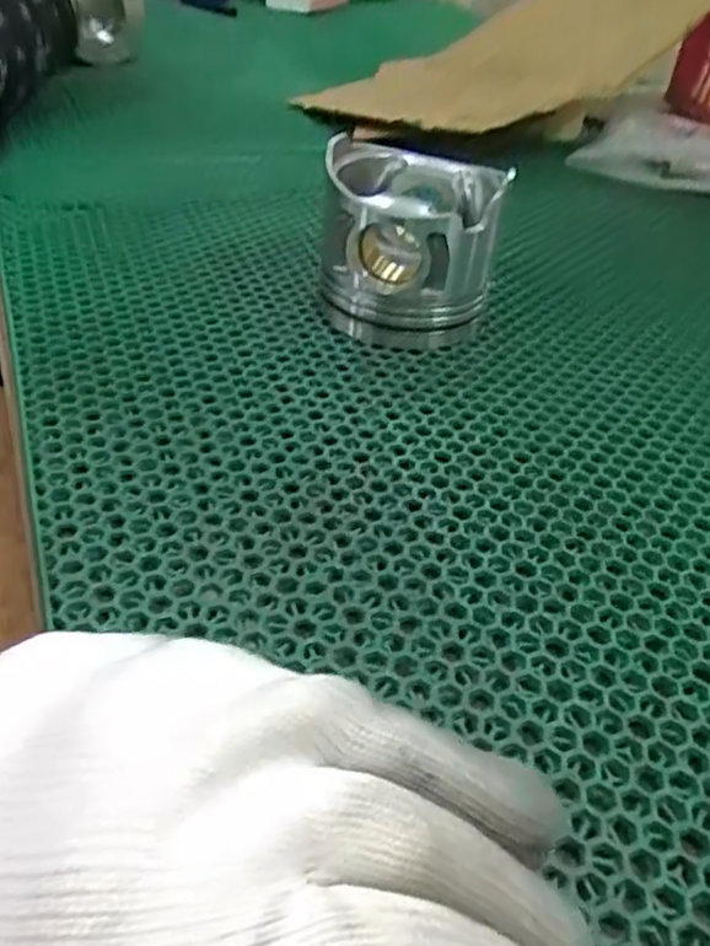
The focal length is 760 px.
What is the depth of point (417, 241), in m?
0.442
